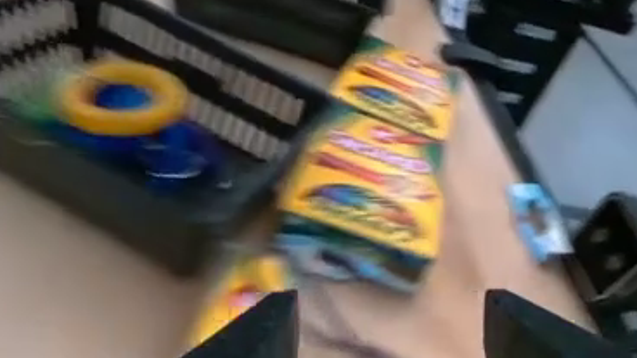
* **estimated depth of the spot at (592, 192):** 1.994m
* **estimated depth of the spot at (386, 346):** 0.237m
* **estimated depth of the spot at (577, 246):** 0.297m
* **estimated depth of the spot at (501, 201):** 0.344m
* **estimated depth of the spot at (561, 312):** 0.279m
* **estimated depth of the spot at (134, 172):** 0.264m
